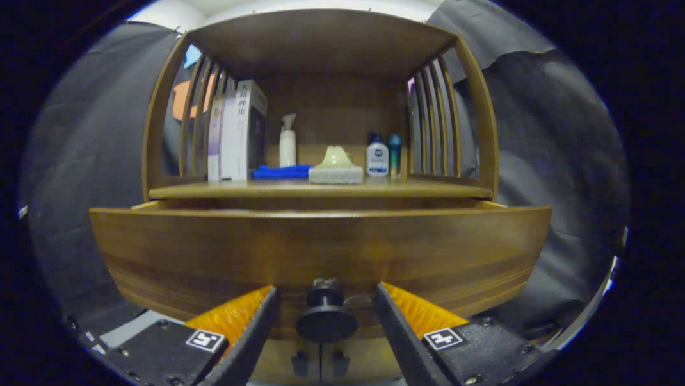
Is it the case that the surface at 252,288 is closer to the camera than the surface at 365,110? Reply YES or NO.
YES
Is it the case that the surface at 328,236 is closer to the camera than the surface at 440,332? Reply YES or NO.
NO
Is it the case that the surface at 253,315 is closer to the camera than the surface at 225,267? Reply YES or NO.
YES
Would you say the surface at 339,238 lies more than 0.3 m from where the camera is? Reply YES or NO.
NO
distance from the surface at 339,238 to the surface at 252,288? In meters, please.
0.079 m
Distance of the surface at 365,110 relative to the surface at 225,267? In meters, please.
0.585 m
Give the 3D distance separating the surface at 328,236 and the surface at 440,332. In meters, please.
0.091 m
